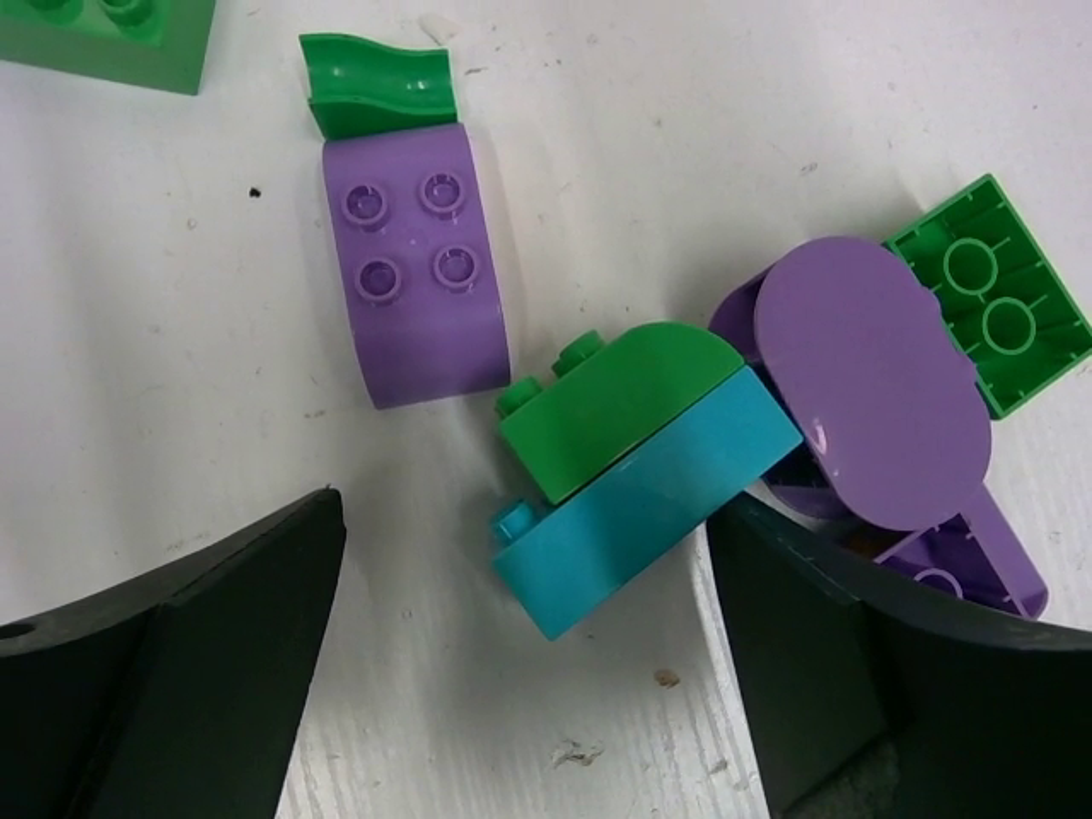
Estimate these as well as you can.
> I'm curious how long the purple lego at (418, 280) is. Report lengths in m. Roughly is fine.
0.06 m.
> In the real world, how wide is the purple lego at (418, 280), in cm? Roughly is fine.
3 cm.
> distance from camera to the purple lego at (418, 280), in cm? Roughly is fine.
14 cm.
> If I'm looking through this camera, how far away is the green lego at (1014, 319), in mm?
153 mm.
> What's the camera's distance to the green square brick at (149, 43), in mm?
138 mm.
